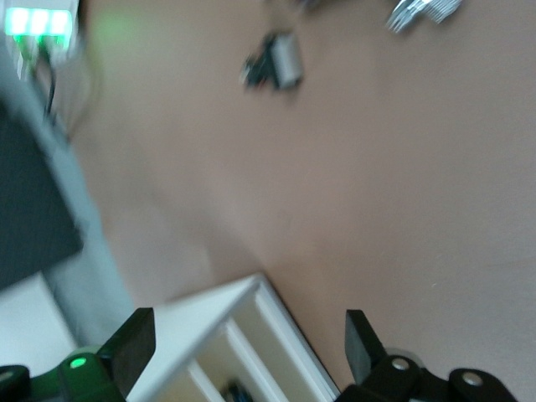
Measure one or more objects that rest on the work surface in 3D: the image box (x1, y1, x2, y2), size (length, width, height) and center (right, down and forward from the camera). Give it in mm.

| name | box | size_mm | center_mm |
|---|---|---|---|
| small black gray motor | [240, 32, 303, 90] | [64, 50, 32] | [1, -140, 324] |

